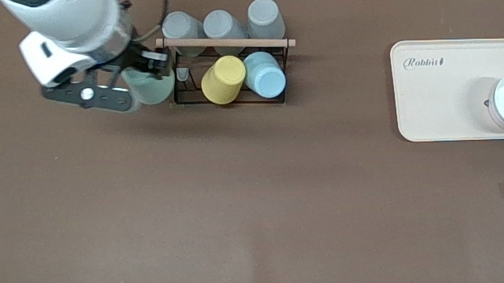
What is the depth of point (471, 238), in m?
1.01
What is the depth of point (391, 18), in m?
1.17
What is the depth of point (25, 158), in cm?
106.8
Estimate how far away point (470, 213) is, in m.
1.03
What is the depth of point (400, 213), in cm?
103.3
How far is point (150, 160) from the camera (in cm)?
106.7
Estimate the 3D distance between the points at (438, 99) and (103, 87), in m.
0.74
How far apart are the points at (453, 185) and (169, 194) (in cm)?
56.4
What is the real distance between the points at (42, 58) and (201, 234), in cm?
53.4
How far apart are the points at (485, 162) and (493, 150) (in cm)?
3.1
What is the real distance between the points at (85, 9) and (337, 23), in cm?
73.9
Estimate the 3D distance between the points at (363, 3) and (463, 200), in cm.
46.5
